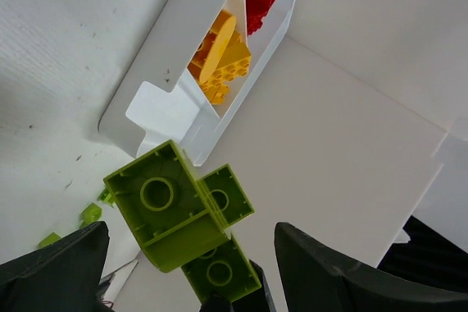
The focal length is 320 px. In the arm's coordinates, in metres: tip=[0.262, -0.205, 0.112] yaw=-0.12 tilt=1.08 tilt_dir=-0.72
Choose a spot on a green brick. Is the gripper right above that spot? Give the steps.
Green brick: pixel (223, 272)
Going straight down, the gripper lands at: (13, 110)
Error right in the picture ~ -0.010 m, ignoring height (the point only appears right of the landing spot because of the viewpoint)
Error up in the picture ~ -0.015 m
Picture right, in the arm's axes = (cos(yaw), sin(yaw)) = (cos(-0.12), sin(-0.12)) = (0.993, -0.120)
Picture up, in the arm's axes = (-sin(yaw), cos(yaw)) = (0.120, 0.993)
Move = error right * picture right + error up * picture up = -0.010 * (0.993, -0.120) + (-0.015) * (0.120, 0.993) = (-0.012, -0.014) m
Goal = tip + move = (0.262, -0.205) + (-0.012, -0.014) = (0.250, -0.219) m
Length of the move = sqrt((-0.012)**2 + (-0.014)**2) = 0.018 m
Lined up (within 0.02 m)? 0.018 < 0.02, so yes
